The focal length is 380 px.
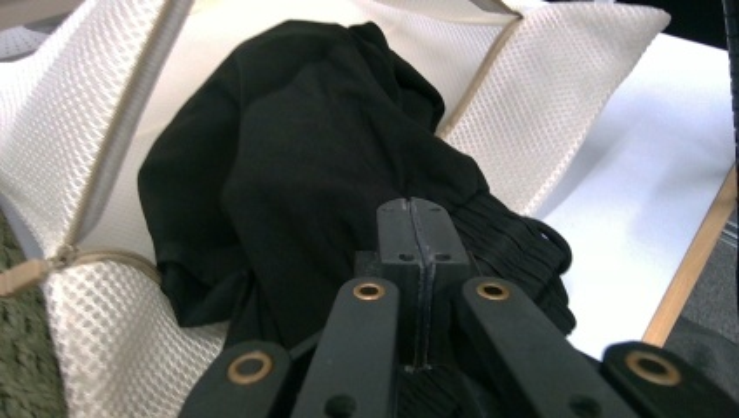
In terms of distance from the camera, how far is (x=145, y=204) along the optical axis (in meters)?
0.195

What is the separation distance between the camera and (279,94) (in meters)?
0.186

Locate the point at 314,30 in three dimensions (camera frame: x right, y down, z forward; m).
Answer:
(-0.029, -0.094, 0.199)

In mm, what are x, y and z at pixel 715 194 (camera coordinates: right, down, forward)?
(221, -10, 240)

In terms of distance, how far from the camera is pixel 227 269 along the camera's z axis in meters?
0.186

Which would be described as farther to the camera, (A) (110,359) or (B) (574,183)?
(B) (574,183)

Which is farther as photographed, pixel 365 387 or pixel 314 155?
pixel 314 155

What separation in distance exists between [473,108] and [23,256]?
284 millimetres

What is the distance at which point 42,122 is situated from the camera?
0.165 m

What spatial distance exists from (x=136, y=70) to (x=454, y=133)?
0.618ft

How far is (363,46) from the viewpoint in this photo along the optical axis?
0.206 metres

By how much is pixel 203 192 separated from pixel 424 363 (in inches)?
6.15

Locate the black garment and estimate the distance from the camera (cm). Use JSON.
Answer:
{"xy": [288, 148], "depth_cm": 16.9}

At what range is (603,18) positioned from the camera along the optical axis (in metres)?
0.239

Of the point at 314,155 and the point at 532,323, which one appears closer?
the point at 532,323

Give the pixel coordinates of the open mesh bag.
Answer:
(558, 96)

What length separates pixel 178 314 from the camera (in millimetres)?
171

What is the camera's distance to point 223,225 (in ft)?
0.638

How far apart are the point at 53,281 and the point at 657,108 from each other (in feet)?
1.300
